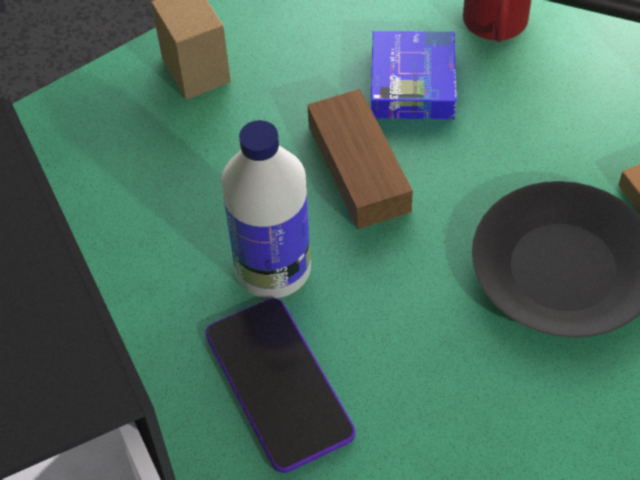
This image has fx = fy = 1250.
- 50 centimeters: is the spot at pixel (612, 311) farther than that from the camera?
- yep
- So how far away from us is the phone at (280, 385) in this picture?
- roughly 103.0 centimeters
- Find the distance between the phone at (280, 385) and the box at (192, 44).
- roughly 34.2 centimeters
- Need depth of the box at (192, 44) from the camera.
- roughly 116.5 centimeters
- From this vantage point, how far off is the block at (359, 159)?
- roughly 113.0 centimeters
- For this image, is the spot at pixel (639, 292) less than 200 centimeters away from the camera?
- yep
